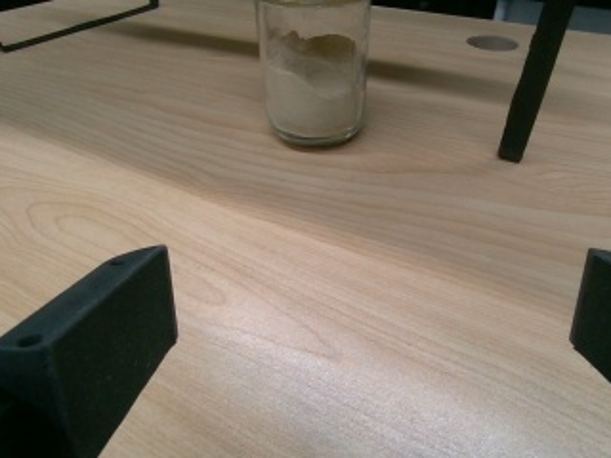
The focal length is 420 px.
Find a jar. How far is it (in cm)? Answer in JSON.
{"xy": [314, 73], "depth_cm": 21.4}
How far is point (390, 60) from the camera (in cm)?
36.6
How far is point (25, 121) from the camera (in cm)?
26.9
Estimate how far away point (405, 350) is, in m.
0.146
